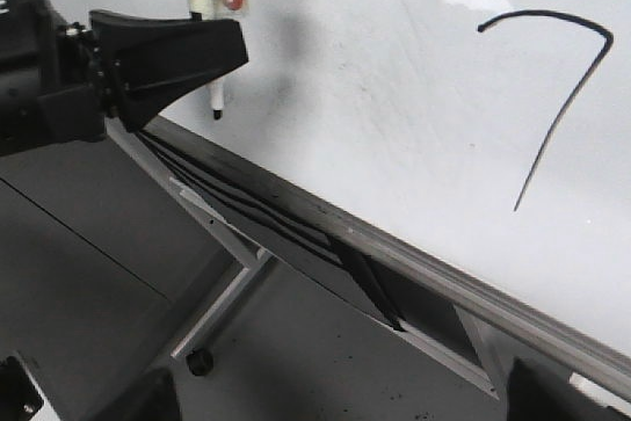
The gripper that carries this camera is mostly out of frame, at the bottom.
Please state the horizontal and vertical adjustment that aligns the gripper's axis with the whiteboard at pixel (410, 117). right 4.0 cm; up 3.1 cm
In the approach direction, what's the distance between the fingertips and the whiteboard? ~20.8 cm
